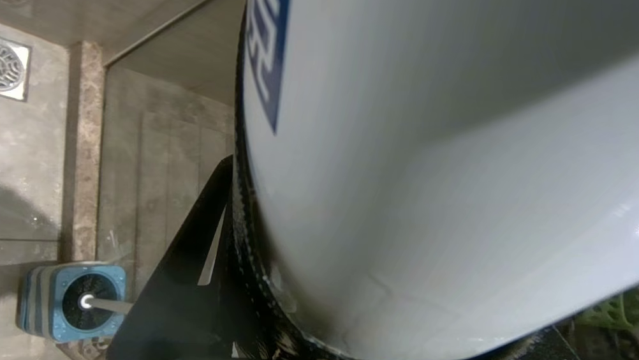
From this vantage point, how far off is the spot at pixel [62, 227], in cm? 70.8 centimetres.
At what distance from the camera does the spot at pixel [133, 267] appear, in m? 0.793 metres.
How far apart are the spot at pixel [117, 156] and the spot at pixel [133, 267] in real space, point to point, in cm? 22.8 centimetres.
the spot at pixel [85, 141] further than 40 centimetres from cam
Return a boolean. True
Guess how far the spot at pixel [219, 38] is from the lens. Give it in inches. 29.0 inches.
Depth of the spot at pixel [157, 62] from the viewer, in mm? 818 millimetres.
